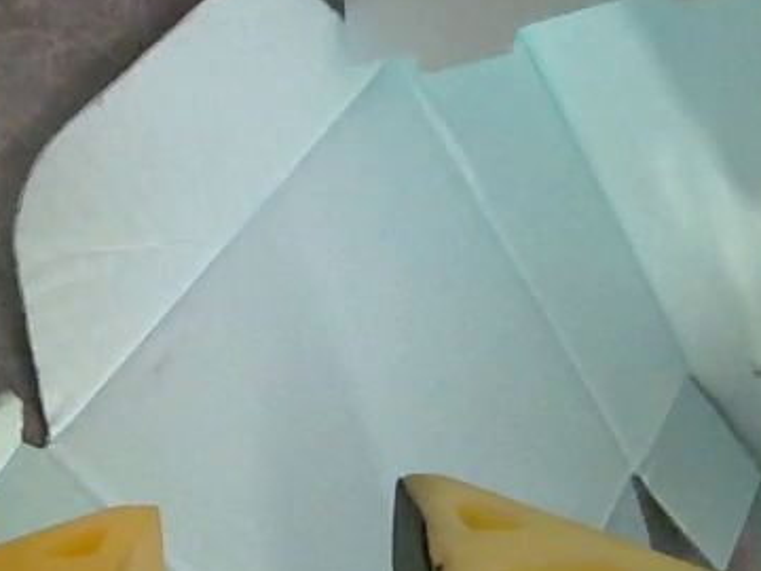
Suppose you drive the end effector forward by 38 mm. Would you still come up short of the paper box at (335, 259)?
Yes
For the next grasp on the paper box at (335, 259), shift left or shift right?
Relative to my fingers, the paper box at (335, 259) is on my right.
